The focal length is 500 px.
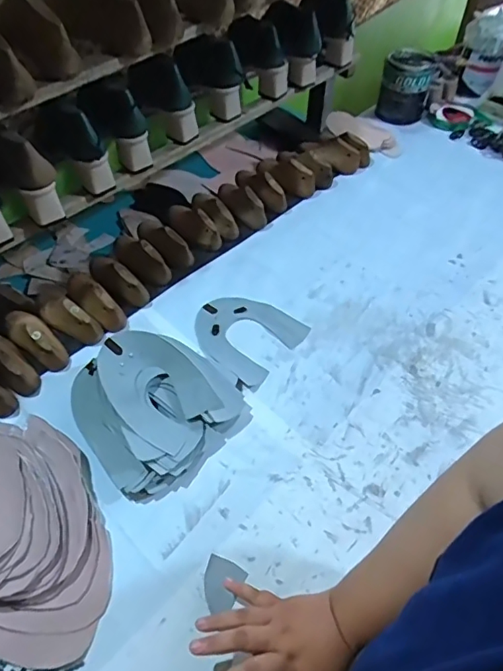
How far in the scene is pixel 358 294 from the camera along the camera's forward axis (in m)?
0.849

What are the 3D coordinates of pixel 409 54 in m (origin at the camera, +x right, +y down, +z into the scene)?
(0.334, -0.595, 1.061)

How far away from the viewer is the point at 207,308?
0.822m

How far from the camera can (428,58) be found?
42.05 inches

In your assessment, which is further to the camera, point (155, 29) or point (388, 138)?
point (388, 138)

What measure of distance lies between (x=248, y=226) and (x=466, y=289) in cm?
40.2

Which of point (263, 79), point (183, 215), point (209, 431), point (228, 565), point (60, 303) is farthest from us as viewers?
point (263, 79)

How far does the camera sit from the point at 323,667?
1.599ft

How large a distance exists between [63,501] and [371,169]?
860 millimetres

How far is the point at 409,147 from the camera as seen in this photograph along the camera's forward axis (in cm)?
107.5

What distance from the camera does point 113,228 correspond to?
113.4 cm

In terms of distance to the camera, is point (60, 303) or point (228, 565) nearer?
point (228, 565)

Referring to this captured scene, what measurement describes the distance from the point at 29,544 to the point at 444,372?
59.5 cm

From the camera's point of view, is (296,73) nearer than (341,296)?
No

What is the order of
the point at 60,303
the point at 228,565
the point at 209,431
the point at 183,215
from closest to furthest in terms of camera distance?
the point at 228,565 → the point at 209,431 → the point at 60,303 → the point at 183,215

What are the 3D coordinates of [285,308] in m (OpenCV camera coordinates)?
(0.056, -0.044, 0.826)

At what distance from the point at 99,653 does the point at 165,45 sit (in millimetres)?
789

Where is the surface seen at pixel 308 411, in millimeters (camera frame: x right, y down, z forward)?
(81, 109, 715)

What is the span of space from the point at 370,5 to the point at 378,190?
1.027 meters

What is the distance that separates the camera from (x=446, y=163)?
1.068 metres

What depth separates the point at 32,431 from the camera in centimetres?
67.4

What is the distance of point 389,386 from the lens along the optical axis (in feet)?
2.439

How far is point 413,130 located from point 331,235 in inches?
14.58
